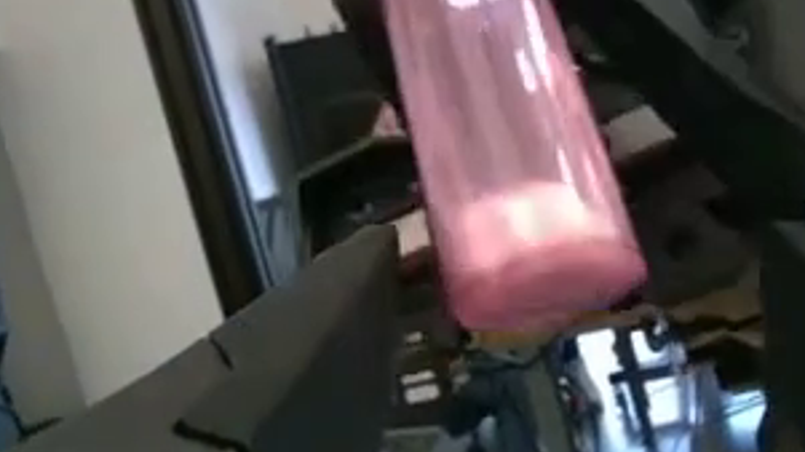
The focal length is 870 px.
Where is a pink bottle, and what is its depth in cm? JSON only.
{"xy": [538, 252], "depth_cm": 9.9}
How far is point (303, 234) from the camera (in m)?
0.224
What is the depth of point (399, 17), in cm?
11.8
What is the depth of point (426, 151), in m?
0.110
